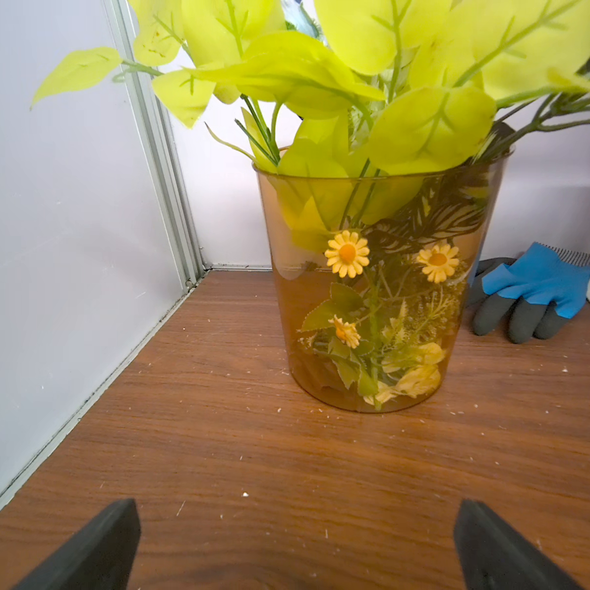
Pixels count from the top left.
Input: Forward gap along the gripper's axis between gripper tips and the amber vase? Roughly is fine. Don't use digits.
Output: Thirteen centimetres
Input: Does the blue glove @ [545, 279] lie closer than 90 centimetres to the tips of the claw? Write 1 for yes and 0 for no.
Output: 1
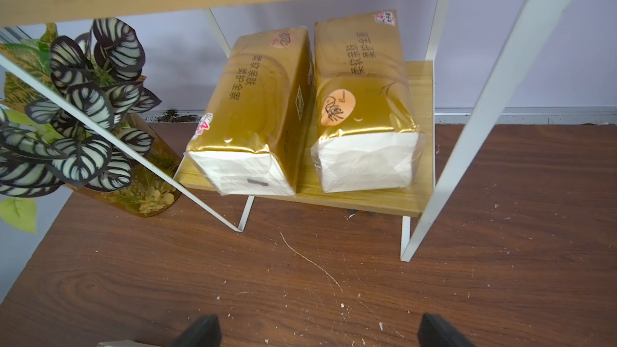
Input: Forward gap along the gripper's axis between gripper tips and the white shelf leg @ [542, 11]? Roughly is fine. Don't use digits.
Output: Three centimetres
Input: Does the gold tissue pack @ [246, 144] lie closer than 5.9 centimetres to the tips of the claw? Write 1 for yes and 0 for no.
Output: 0
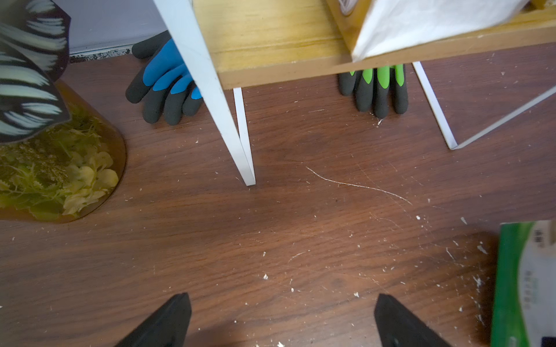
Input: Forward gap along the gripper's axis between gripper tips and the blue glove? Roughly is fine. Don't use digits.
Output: Twenty-three centimetres
